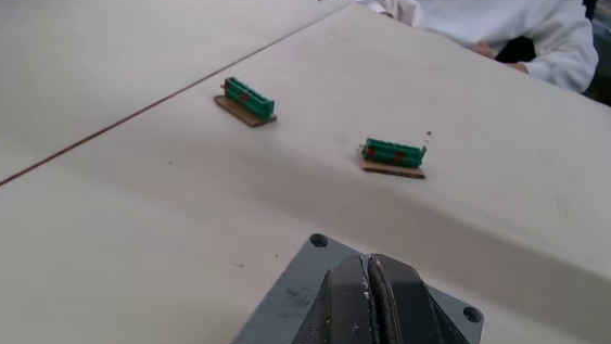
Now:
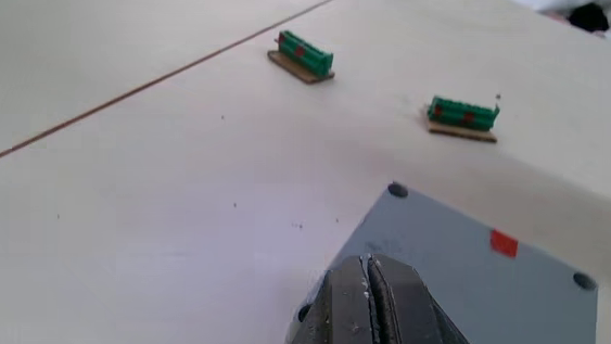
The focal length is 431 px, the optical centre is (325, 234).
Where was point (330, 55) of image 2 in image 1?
[271, 102]
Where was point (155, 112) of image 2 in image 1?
[106, 160]
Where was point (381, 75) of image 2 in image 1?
[321, 116]
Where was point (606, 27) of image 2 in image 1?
[532, 57]
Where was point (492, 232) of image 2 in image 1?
hidden
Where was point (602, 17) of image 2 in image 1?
[532, 48]
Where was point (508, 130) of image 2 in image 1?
[436, 166]
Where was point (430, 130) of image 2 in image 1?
[364, 169]
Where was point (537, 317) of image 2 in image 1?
out of view
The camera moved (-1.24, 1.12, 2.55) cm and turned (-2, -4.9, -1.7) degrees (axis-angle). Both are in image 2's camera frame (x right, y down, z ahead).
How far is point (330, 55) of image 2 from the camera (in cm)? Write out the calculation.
Match in image 1: (271, 102)
Lens distortion: small
With the camera's turn undone = (271, 102) rotated by (2, 4.9, 1.7) degrees = (312, 85)
Shift in y = 85 - 55 = 30 px
Pixels from centre = 85 - 234 = -149 px
Depth = (focal length * move down - pixels from centre * move ahead) / shift = (431 * 1.12 - (-149) * 2.55) / 30 = (482.72 - (-379.95)) / 30 = 862.67 / 30 = 28.8 cm
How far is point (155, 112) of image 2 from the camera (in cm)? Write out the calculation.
Match in image 1: (106, 160)
Lens distortion: small
With the camera's turn undone = (106, 160) rotated by (2, 4.9, 1.7) degrees = (152, 142)
Shift in y = 142 - 112 = 30 px
Pixels from centre = 142 - 234 = -92 px
Depth = (focal length * move down - pixels from centre * move ahead) / shift = (431 * 1.12 - (-92) * 2.55) / 30 = (482.72 - (-234.6)) / 30 = 717.32 / 30 = 23.9 cm
